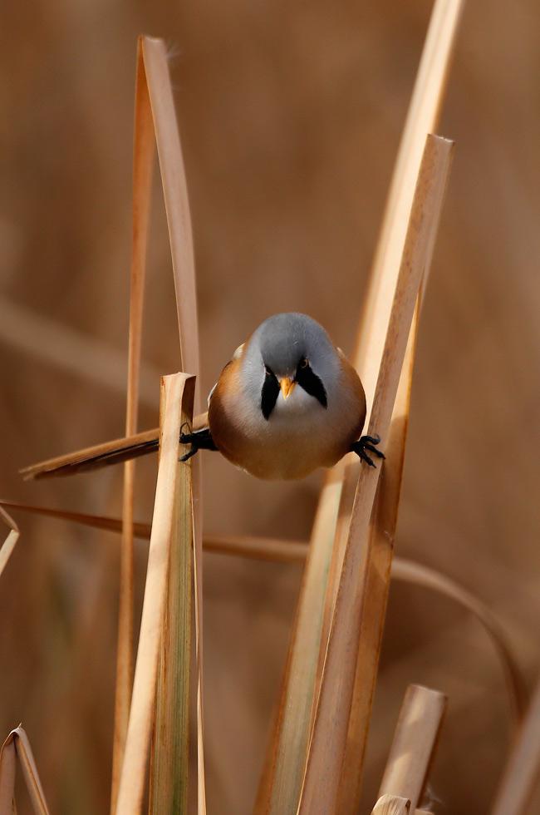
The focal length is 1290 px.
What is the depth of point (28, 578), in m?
0.625
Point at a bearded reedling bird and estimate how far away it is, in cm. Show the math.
Location: (287, 402)
Opposite edges: (182, 459), (355, 371)
Size in the image = sqrt((355 - 182)^2 + (459 - 371)^2) = 194 px
True size: about 7.0 cm
Distance = focal length * true size / size in the image = 1290 * 7.0 / 194 = 46.5 cm
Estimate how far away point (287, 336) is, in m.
0.461
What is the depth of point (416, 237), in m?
0.415
